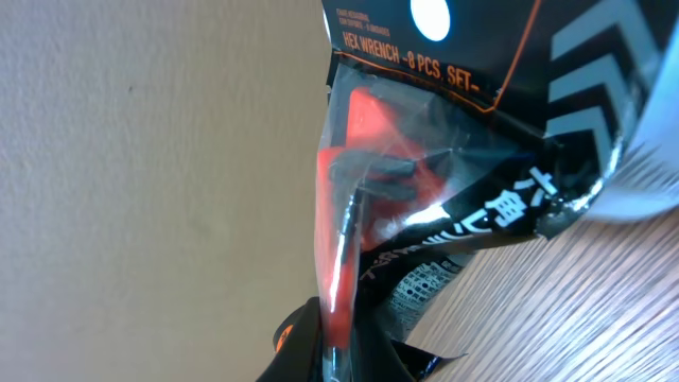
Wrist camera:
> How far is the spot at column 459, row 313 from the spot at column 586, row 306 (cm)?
7.3 centimetres
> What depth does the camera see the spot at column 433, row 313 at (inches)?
8.8 inches
